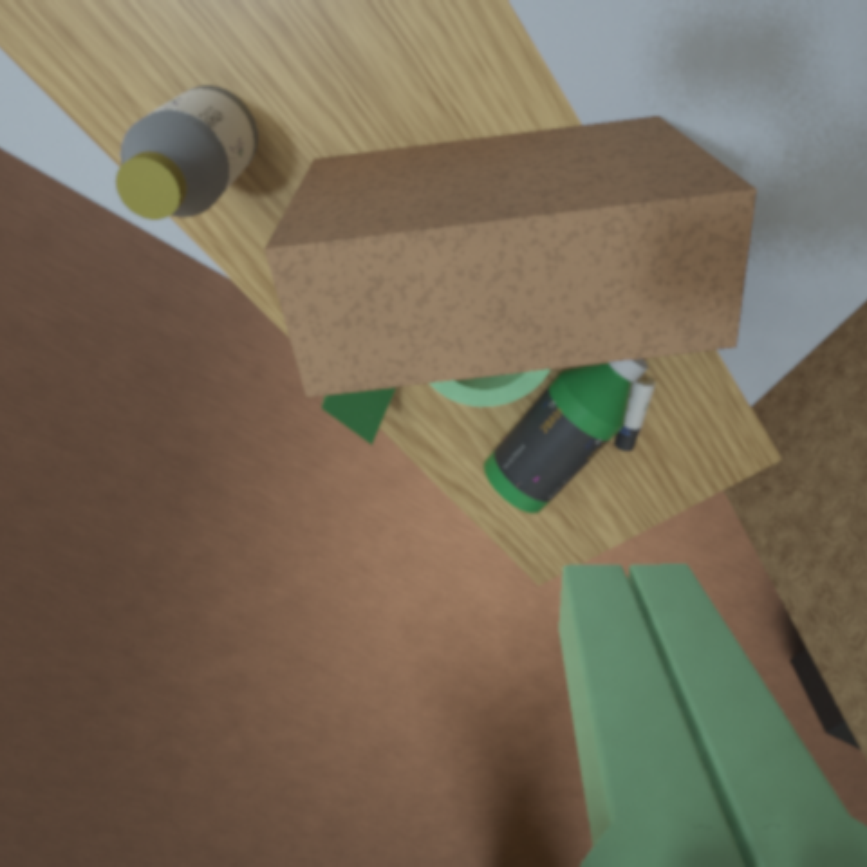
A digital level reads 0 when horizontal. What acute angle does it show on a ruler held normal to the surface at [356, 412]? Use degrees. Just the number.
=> 23
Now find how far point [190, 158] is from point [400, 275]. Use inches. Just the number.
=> 5.1
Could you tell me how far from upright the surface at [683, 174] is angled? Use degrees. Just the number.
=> 0
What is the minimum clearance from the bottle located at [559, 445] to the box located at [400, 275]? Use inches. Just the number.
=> 2.6
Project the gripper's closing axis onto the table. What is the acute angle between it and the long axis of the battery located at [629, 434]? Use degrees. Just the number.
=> 83
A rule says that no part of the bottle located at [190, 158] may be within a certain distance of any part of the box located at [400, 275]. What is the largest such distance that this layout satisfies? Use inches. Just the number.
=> 1.4
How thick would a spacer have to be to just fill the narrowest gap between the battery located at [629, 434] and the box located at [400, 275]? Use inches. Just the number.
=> 4.4
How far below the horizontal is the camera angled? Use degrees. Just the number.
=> 55
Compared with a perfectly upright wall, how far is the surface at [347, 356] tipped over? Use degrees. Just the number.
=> 90
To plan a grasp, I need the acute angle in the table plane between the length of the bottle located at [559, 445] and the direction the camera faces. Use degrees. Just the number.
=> 33
